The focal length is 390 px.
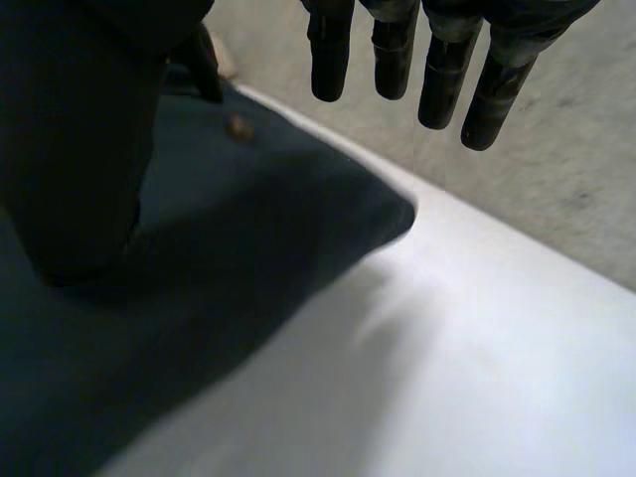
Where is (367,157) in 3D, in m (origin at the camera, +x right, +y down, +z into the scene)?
(0.081, -0.120, 0.604)

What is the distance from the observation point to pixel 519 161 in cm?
52.1

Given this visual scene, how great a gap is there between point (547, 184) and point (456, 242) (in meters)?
0.21

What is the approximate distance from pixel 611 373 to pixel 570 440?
109 millimetres

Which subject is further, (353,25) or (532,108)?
(353,25)

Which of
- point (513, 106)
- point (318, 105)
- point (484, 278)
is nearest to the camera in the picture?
point (484, 278)

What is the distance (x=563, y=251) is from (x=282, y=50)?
550 mm

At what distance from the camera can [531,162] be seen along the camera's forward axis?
1.683 feet

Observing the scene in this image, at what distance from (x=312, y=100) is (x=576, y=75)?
0.39m

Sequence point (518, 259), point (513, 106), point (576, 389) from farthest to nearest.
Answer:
point (513, 106), point (518, 259), point (576, 389)

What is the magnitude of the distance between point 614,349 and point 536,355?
0.11 meters

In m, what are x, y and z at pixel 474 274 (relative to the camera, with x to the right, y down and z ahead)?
(0.139, 0.034, 0.341)

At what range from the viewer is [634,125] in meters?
0.45

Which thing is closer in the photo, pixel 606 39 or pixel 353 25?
pixel 606 39

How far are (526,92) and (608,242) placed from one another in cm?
21.6

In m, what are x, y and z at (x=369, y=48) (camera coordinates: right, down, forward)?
(0.084, -0.289, 0.601)

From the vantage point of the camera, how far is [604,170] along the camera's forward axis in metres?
0.47

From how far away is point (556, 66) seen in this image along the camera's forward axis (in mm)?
476

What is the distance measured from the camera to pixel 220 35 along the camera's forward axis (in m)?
0.76

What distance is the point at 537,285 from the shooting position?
0.38 metres

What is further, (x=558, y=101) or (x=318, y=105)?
(x=318, y=105)

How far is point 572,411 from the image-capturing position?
0.22m

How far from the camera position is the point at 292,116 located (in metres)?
0.68
